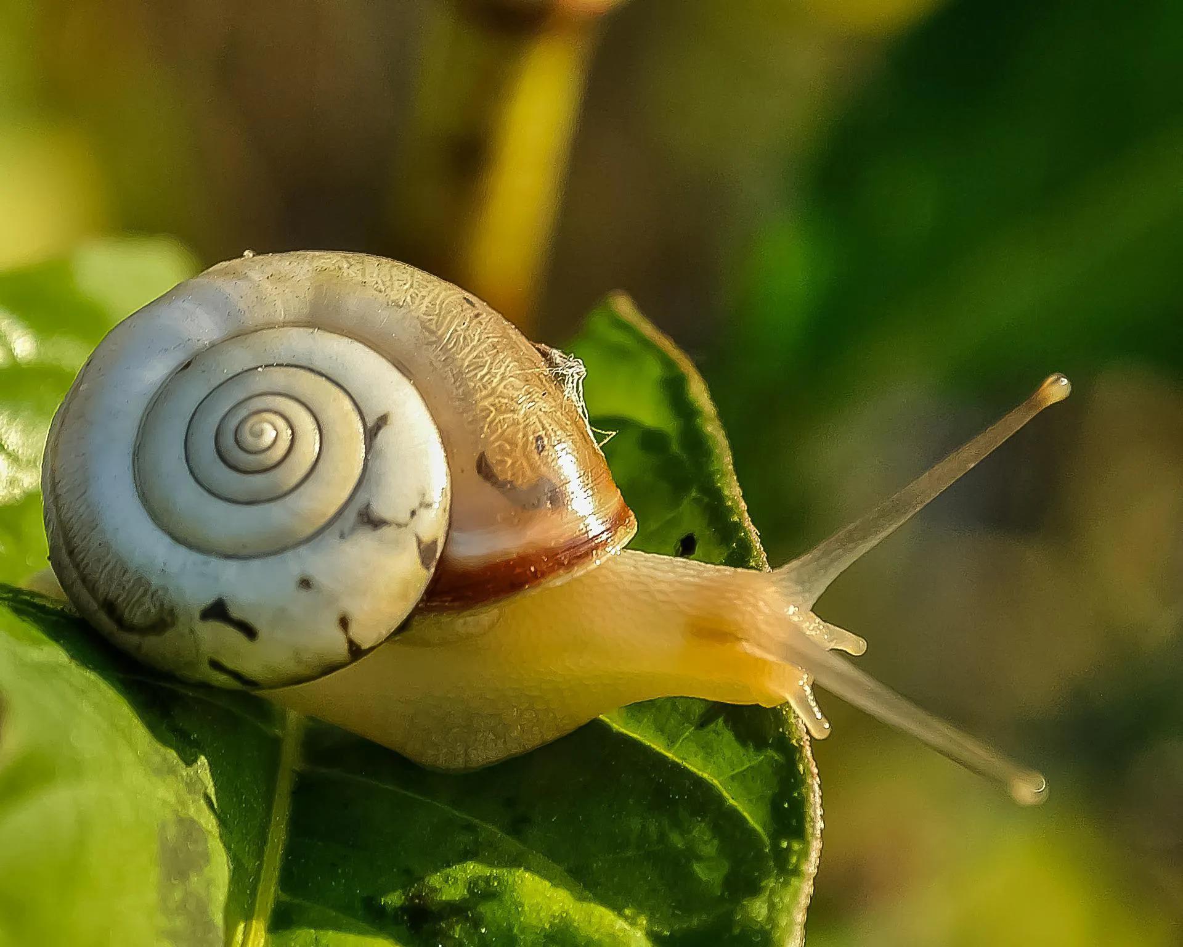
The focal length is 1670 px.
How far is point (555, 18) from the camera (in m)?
0.051
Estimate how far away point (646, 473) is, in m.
0.048
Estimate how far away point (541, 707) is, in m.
0.044
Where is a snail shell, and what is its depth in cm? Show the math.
Pixel: (312, 465)
Edge pixels: (47, 503), (587, 432)
Span in the image = √((587 - 47)² + (503 - 432)²) = 545 px
True span ≈ 1.4 cm
Distance from the camera = focal length × true span / span in the image = 1670 × 1.4 / 545 = 4.3 cm
